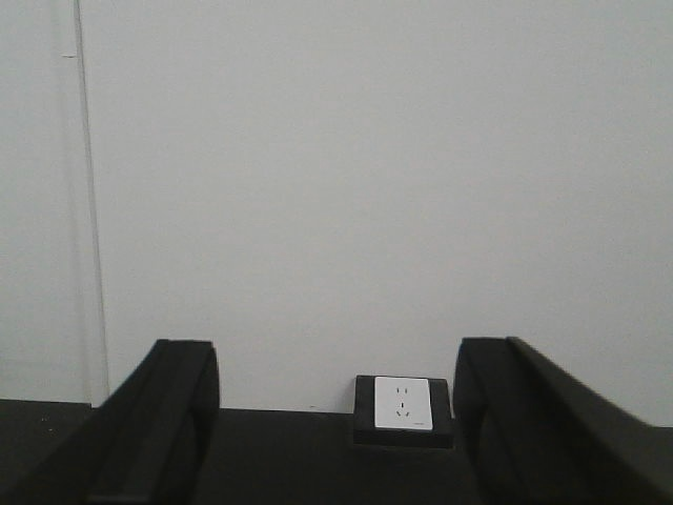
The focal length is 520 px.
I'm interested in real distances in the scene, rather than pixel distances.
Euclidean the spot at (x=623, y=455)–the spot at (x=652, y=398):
910 millimetres
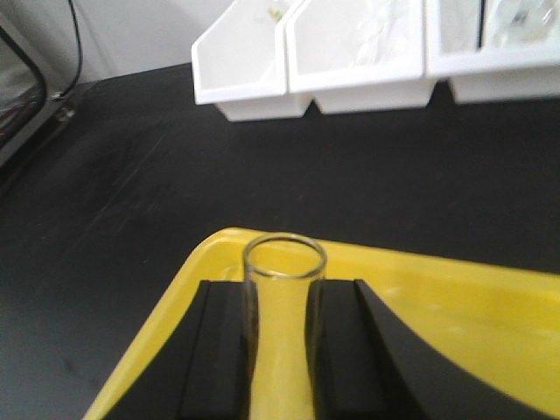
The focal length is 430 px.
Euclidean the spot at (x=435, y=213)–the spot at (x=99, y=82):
992 millimetres
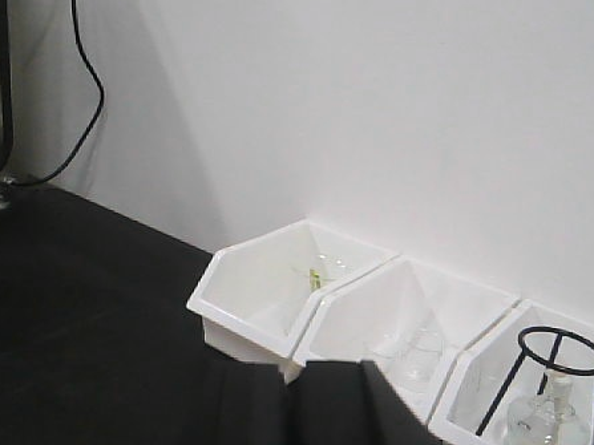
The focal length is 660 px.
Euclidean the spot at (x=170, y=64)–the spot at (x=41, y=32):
326 millimetres
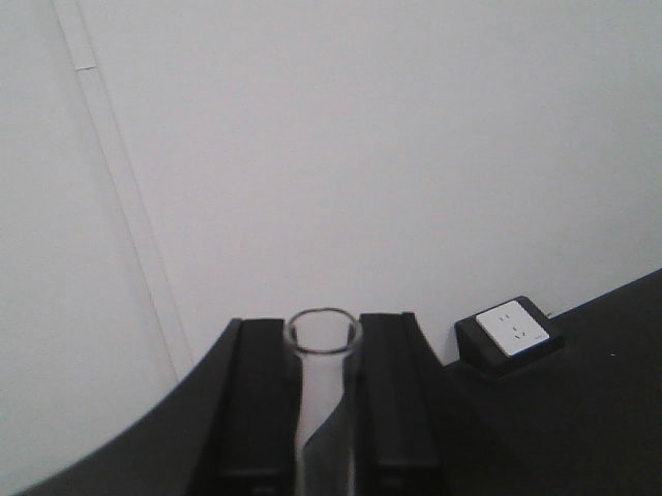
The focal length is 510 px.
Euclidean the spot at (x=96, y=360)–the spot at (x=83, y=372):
21 millimetres
